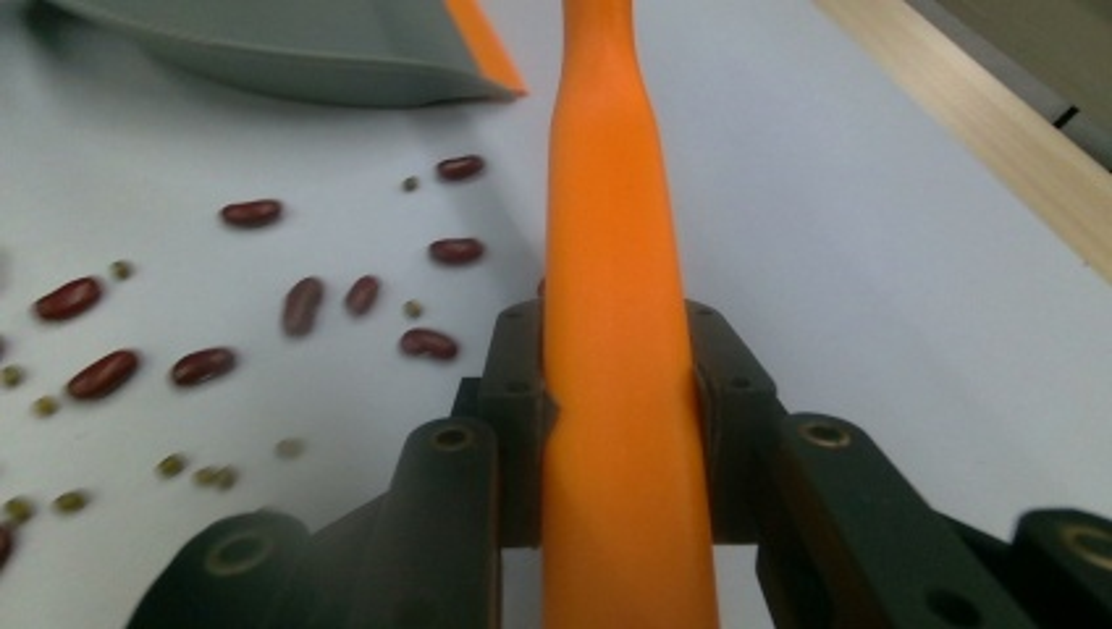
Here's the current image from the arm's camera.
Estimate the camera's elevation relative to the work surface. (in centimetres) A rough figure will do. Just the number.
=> 14
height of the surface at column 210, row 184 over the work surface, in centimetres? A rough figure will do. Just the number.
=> 0
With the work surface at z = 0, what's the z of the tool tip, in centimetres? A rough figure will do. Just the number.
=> 4
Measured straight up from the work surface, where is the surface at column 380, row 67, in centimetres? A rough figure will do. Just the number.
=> 2
